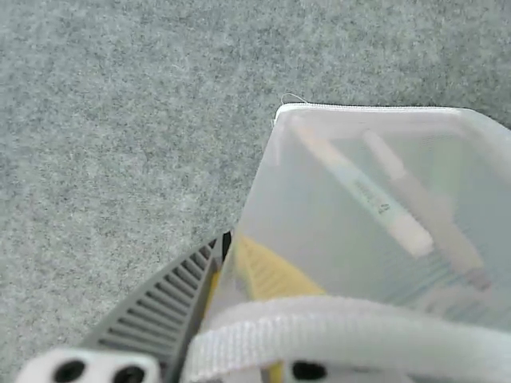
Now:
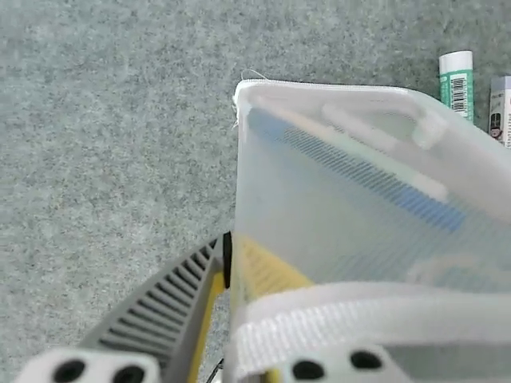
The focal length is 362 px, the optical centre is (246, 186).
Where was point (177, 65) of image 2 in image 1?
[275, 50]
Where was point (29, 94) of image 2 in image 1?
[120, 29]
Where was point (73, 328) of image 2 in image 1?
[85, 273]
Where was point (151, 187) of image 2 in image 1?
[209, 159]
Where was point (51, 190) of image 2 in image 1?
[109, 130]
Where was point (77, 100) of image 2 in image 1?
[165, 51]
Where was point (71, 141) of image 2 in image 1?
[146, 89]
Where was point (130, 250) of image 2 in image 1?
[168, 214]
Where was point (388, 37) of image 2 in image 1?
[477, 91]
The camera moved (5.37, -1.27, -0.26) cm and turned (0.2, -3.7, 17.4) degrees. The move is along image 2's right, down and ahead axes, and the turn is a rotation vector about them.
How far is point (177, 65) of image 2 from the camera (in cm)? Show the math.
Same point in image 1: (275, 50)
Lens distortion: small
Without the rotation = (275, 50) rotated by (-0.2, 3.7, -17.4) degrees = (256, 45)
Shift in x = 256 - 177 = 79 px
Pixels from centre = 256 - 246 = 10 px
Depth = (focal length · move right - pixels from centre · move ahead) / shift = (362 · 5.37 - 10 · (-0.26)) / 79 = (1943.94 - (-2.6)) / 79 = 1946.54 / 79 = 24.6 cm
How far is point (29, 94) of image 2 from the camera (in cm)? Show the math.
Same point in image 1: (120, 29)
Lens distortion: small
Without the rotation = (120, 29) rotated by (-0.2, 3.7, -17.4) degrees = (106, 74)
Shift in x = 106 - 29 = 77 px
Pixels from centre = 106 - 246 = -140 px
Depth = (focal length · move right - pixels from centre · move ahead) / shift = (362 · 5.37 - (-140) · (-0.26)) / 77 = (1943.94 - 36.4) / 77 = 1907.54 / 77 = 24.8 cm
